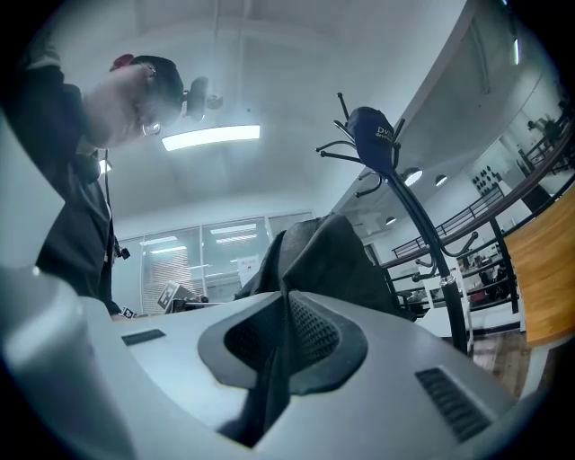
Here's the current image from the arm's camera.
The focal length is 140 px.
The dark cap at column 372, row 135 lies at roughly 1 foot from the camera.
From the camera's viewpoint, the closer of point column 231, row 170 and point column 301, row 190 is point column 231, row 170.
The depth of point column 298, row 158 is 9 feet.
